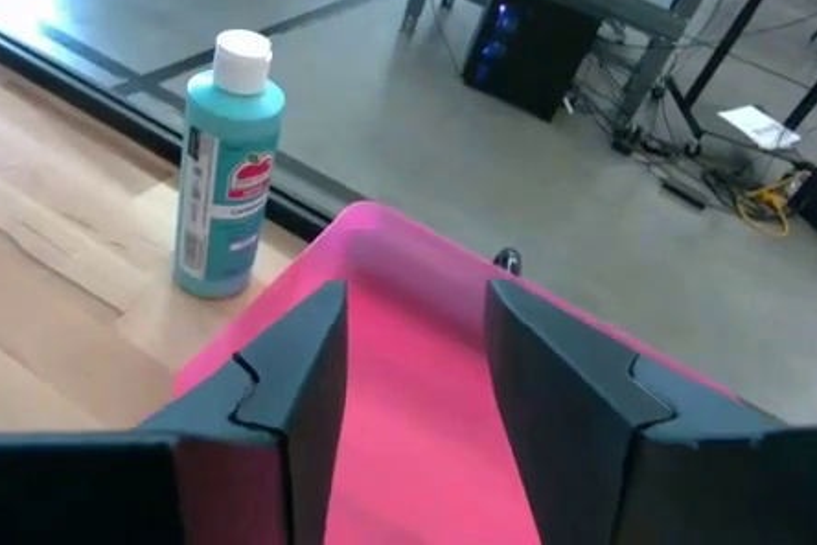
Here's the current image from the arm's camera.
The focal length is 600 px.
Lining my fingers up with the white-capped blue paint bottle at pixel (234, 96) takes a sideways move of 3.1 in left.
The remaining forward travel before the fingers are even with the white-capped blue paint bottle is 7.9 in.
